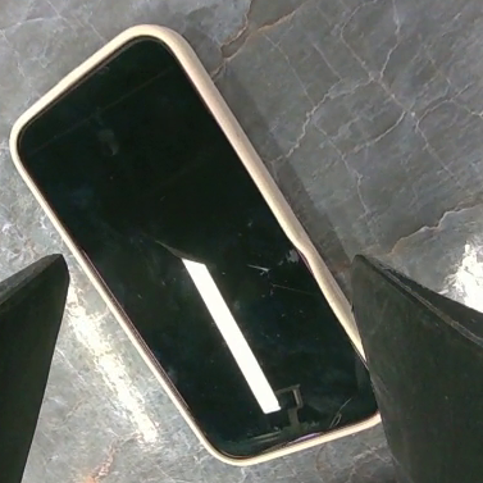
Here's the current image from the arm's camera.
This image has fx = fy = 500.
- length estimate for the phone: 5.9 inches.
